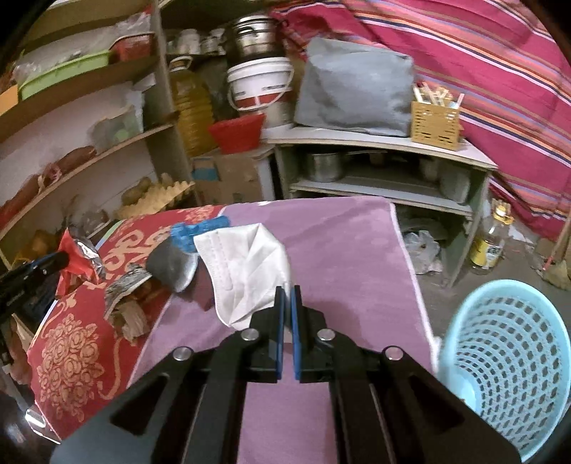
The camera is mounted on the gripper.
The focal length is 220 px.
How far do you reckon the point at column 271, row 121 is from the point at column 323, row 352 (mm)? 963
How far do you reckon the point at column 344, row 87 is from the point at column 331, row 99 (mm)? 79
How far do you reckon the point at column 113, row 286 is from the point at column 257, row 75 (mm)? 891
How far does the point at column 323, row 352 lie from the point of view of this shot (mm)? 71
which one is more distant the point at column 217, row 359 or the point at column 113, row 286 point at column 113, row 286
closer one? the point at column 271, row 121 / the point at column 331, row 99 point at column 331, row 99
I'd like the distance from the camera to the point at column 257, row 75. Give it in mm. 727
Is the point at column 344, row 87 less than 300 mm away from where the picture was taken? No.
